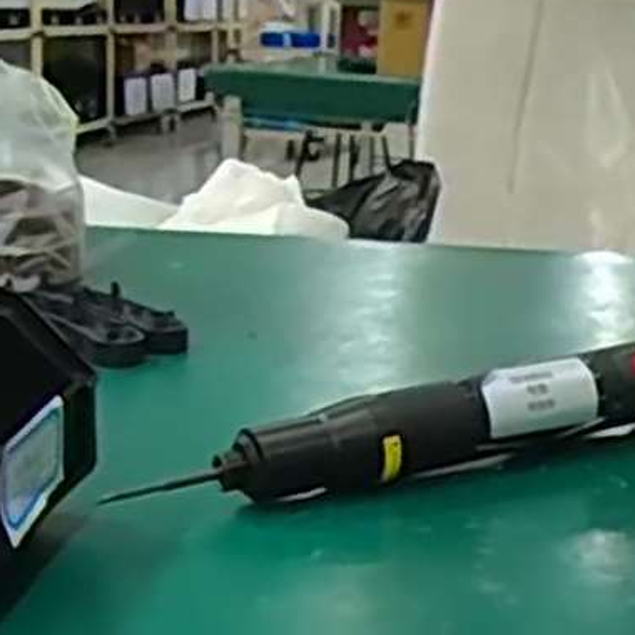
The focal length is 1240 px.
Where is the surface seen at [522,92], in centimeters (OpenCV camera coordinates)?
(41.6, -45.3, 256.7)

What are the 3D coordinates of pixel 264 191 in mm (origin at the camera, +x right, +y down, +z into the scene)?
(-47, -112, 1125)

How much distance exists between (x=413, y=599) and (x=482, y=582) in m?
0.03

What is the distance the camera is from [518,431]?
470 mm

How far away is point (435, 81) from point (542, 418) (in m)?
2.13

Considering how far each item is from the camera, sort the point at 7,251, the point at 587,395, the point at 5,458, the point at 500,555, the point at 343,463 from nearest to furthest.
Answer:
the point at 5,458
the point at 500,555
the point at 343,463
the point at 587,395
the point at 7,251

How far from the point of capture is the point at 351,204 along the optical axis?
1.25 metres

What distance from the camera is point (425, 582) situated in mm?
375

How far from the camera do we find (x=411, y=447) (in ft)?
1.47

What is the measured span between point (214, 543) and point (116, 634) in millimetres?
71

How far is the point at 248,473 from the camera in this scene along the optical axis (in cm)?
42.9

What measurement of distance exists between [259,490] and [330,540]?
1.43 inches

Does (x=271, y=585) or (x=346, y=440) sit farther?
(x=346, y=440)

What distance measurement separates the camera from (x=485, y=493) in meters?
0.45

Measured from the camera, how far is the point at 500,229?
2.59m

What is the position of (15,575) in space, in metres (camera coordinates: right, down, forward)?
(-0.087, 0.075, 0.352)

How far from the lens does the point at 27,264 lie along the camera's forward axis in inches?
30.07

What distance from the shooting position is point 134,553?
0.40 metres

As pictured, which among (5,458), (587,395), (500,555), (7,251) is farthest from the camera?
(7,251)

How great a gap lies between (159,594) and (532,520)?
13.6cm

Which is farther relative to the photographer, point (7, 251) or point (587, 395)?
point (7, 251)

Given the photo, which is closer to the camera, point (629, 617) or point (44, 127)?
point (629, 617)

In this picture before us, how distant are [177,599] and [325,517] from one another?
2.95 inches
